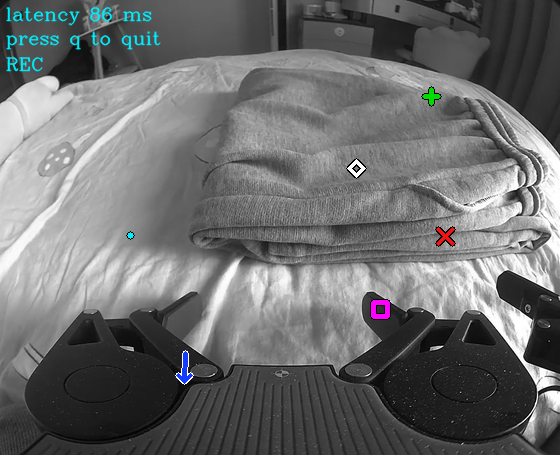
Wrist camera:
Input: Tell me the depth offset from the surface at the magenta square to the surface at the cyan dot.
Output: approximately 82 millimetres
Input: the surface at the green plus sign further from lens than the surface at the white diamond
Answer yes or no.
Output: yes
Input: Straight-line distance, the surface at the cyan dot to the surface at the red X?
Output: approximately 242 millimetres
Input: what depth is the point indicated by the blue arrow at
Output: approximately 60 millimetres
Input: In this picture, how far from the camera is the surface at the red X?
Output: approximately 162 millimetres
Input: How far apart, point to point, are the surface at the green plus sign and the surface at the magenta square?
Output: approximately 253 millimetres
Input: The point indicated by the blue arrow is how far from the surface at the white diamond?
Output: approximately 160 millimetres
